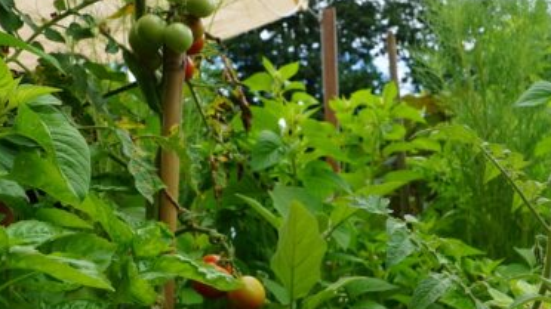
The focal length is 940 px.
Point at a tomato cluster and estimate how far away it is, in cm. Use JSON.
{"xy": [236, 296], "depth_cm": 109.2}
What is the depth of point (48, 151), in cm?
80.8
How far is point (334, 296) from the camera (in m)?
1.315
